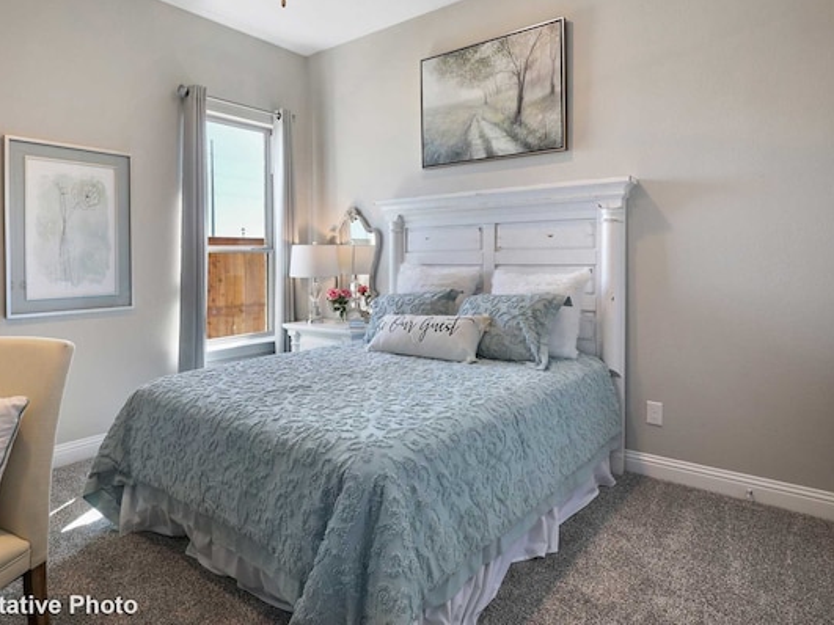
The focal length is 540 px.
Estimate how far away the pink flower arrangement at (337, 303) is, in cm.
412.9
